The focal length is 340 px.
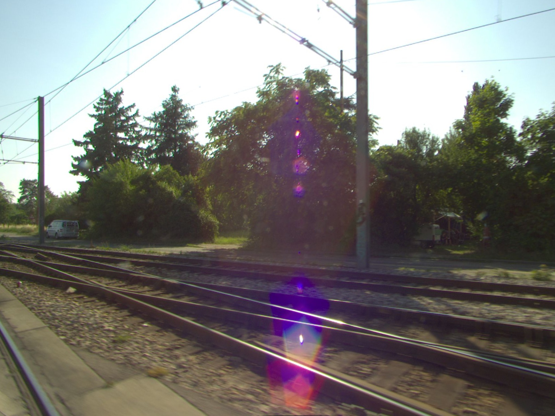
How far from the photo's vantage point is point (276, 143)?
18.1 metres

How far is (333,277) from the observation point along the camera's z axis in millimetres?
9980

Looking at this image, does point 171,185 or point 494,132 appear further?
point 171,185

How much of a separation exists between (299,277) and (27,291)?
6.61 meters

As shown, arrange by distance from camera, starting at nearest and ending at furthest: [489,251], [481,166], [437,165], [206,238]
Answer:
[489,251] → [481,166] → [437,165] → [206,238]

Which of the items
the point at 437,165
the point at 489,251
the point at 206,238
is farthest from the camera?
the point at 206,238

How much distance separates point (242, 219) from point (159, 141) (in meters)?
35.0

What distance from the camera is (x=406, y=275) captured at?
375 inches

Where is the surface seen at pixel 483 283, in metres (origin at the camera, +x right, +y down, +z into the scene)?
(4.90, 1.73, 7.81)

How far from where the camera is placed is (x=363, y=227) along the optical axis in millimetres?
10675

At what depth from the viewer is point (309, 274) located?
1041cm

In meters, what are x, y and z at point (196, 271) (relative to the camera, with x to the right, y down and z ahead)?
(-2.68, 2.04, 11.40)

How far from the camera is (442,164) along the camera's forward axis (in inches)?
683

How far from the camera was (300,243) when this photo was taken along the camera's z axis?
67.9 ft

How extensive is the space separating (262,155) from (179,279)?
1112 cm

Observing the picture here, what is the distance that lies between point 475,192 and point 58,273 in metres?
18.2

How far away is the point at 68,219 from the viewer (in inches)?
1600

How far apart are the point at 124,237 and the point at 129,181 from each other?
5.08 meters

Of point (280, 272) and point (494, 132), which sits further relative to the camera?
point (494, 132)

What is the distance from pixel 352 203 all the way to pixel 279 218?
4.52m

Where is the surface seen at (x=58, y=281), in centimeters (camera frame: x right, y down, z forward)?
(-585, 189, 942)

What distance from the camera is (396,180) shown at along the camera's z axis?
17.3m

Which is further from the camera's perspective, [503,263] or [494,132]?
[494,132]
